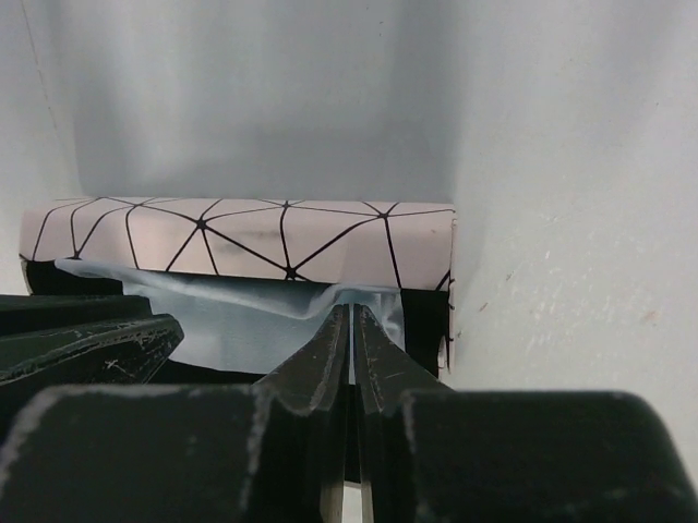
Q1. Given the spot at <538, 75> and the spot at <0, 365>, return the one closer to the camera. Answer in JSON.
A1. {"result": "spot at <0, 365>"}

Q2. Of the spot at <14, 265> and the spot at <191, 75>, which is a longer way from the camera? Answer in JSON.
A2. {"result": "spot at <14, 265>"}

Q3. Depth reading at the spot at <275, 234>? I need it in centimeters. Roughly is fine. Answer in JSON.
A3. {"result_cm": 14}

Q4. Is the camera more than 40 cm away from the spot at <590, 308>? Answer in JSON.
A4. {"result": false}

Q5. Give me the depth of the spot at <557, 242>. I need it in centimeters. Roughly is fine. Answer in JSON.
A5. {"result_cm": 15}

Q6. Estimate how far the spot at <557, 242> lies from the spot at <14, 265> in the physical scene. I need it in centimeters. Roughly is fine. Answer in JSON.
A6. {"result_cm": 25}

